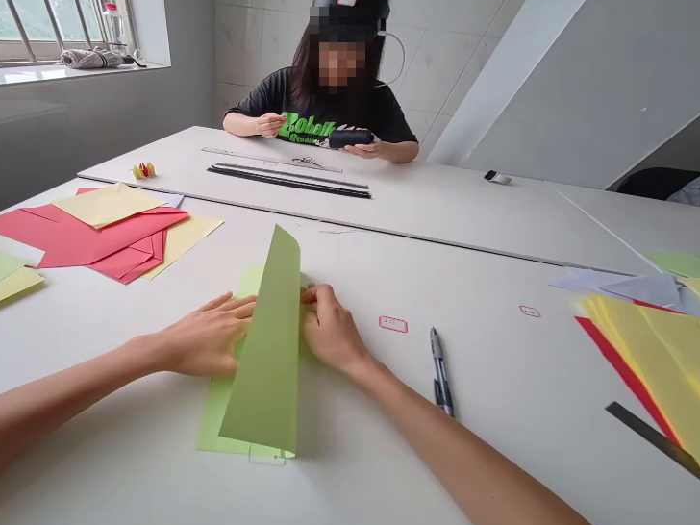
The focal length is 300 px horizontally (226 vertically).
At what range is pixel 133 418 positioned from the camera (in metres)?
0.241

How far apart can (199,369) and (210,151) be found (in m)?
0.781

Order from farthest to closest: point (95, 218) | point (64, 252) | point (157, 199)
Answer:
point (157, 199) > point (95, 218) > point (64, 252)

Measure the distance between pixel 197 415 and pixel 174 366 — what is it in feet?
0.206

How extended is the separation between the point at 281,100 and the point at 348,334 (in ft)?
3.318

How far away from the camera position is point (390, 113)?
0.985m

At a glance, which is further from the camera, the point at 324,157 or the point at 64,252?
the point at 324,157

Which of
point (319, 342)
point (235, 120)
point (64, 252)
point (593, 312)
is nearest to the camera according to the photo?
point (319, 342)

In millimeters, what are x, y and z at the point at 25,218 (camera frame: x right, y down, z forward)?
(-550, -99, 398)

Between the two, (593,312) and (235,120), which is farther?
(235,120)

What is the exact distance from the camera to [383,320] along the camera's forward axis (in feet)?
1.457

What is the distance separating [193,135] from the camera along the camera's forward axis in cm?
84.5

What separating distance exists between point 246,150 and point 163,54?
785 millimetres

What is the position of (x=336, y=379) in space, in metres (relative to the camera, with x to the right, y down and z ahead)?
(-0.018, 0.165, 0.336)

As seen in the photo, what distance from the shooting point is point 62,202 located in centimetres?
44.8

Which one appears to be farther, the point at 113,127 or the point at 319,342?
the point at 113,127

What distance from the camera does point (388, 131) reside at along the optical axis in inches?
39.54

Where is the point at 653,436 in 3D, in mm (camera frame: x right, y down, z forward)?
(314, 247, 428)

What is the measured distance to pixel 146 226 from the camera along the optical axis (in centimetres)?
44.9

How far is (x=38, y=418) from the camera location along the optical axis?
0.636 feet

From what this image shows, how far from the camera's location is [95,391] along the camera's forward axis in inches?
8.68

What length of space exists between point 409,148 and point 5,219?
105.0 centimetres

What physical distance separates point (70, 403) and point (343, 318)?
0.883 feet
